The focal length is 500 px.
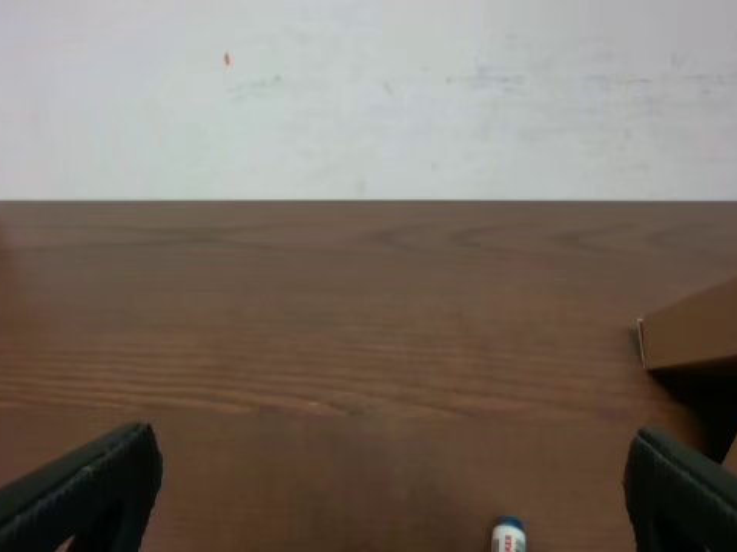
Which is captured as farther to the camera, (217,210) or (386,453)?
(217,210)

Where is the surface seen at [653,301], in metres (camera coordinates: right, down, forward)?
(0.243, 0.022, 0.414)

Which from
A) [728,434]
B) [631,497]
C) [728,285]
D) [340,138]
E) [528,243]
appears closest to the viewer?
[631,497]

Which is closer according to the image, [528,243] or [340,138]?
[528,243]

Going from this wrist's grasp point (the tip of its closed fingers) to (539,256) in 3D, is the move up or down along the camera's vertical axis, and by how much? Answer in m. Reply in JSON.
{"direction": "up", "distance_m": 0.053}

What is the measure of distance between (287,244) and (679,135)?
17.34 inches

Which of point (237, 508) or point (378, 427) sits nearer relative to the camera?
point (237, 508)

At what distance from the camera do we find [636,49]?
1.605 ft

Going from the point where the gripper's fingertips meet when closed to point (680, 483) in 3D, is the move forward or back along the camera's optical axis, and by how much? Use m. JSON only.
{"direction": "back", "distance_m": 0.019}

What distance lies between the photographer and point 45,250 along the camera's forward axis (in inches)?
20.99

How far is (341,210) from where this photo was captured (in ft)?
1.931

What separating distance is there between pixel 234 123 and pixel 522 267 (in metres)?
0.352

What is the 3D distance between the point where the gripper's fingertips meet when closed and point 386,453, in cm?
21.4

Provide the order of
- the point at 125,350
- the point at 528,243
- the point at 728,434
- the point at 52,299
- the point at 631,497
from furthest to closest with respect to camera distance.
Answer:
the point at 528,243 → the point at 52,299 → the point at 125,350 → the point at 728,434 → the point at 631,497

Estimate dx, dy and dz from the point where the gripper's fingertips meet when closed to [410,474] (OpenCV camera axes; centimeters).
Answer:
(2.2, 8.0, 18.8)

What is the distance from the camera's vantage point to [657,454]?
8.3 centimetres

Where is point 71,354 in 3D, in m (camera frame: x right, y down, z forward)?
(-0.226, 0.060, 0.386)

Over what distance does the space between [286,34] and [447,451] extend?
0.431 m

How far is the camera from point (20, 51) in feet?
1.777

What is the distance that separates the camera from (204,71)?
0.536m

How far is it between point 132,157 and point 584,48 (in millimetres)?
514

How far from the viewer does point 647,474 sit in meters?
0.086

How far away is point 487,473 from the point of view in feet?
0.923

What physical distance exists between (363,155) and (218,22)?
0.653 feet

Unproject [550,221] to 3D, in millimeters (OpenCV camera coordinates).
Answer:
(202, -60, 547)

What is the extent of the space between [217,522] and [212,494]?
18 mm

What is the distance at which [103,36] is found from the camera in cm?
52.5
